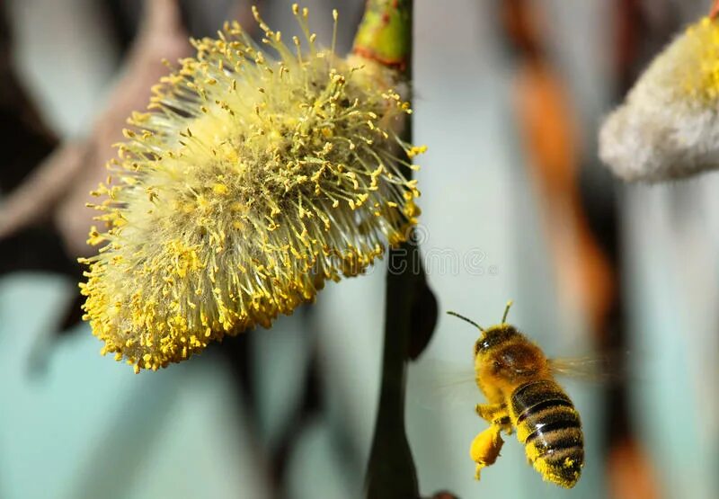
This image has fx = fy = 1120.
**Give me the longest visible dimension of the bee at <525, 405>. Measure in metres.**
0.015 m.

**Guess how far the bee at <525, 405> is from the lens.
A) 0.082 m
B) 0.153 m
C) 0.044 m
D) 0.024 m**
A

